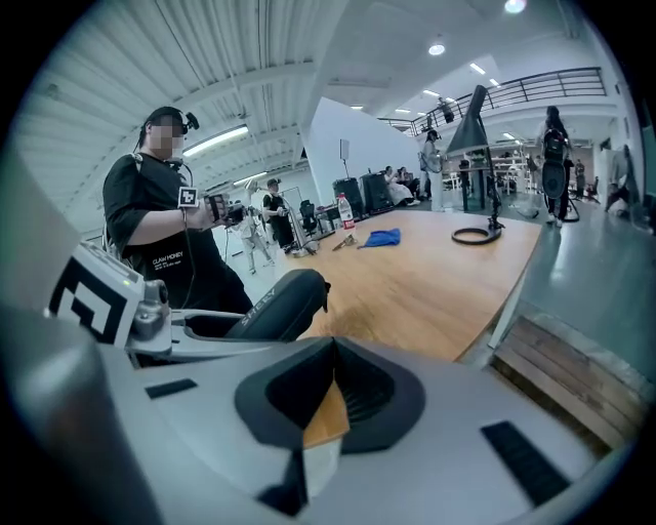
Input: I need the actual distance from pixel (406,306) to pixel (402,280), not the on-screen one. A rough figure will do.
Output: They're about 0.09 m apart.
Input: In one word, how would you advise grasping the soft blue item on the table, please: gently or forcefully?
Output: Gently
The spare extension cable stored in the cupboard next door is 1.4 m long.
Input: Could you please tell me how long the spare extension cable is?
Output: 1.4 m
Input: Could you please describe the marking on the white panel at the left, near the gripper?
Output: It has a bold black-and-white geometric pattern, like a square fiducial marker.
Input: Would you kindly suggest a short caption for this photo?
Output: Fisheye view of a busy robotics workspace
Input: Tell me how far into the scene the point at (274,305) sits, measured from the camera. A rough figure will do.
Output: Somewhere near 0.14 m.
